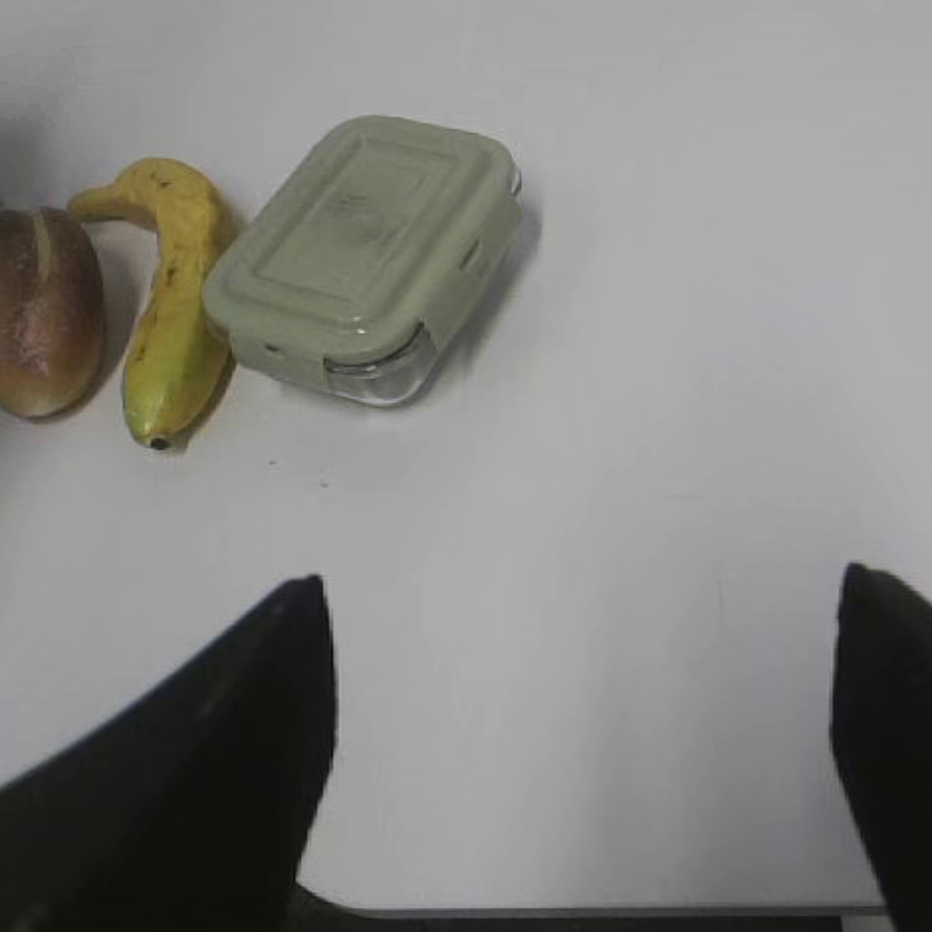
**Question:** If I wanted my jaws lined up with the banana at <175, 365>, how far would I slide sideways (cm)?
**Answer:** left by 17.1

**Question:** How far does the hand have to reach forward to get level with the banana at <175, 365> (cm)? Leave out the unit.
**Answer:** 30.4

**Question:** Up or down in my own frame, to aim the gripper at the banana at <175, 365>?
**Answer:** down

